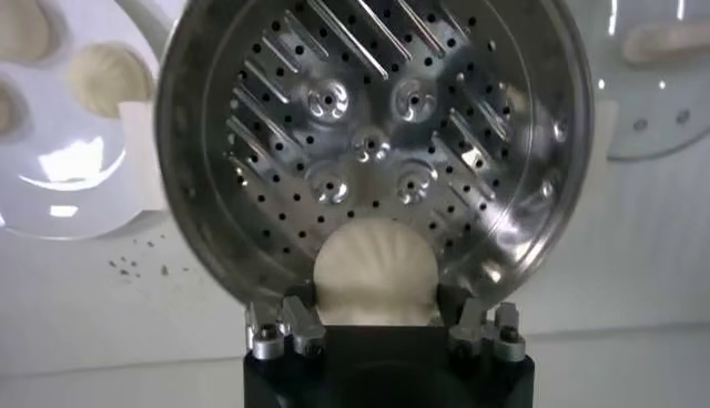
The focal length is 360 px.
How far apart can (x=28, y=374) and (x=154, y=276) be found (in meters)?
0.258

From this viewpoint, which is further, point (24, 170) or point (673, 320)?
point (673, 320)

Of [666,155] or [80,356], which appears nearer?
[666,155]

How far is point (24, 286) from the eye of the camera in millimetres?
487

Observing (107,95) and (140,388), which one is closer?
(107,95)

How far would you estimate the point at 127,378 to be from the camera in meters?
0.509

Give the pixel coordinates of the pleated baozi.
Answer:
[375, 266]

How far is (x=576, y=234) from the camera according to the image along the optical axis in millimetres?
477

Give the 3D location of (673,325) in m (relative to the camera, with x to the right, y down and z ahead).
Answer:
(0.463, 0.176, 0.530)

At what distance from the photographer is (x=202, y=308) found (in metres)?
0.504

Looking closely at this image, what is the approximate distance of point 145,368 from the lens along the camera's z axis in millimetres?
524

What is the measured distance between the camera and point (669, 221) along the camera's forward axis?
0.472m

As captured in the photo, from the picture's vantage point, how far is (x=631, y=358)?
54.1 cm

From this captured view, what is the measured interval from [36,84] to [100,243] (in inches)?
7.75

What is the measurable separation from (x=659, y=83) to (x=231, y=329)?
2.043ft

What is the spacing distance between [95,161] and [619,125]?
2.052 ft

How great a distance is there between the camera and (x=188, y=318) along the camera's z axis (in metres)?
0.508

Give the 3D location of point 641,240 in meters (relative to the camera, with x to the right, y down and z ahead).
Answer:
(0.378, 0.046, 0.481)
